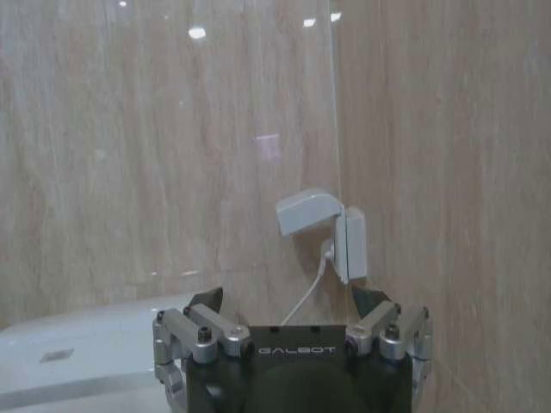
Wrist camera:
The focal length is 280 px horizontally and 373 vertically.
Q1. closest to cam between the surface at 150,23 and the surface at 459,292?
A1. the surface at 459,292

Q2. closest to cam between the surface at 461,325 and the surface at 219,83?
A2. the surface at 461,325

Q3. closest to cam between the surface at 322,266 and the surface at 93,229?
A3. the surface at 322,266

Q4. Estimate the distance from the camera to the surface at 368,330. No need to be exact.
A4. 13 cm

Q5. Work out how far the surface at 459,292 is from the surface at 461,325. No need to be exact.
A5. 2 cm

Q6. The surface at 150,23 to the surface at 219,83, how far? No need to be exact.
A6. 17 cm

